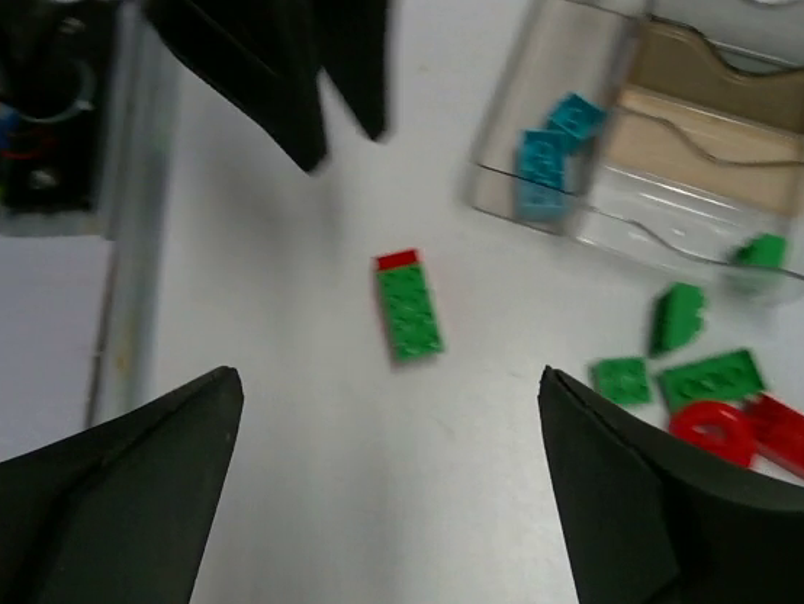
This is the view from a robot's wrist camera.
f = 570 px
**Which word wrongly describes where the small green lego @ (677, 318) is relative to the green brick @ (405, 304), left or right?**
left

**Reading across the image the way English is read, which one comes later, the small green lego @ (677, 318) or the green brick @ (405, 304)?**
the small green lego

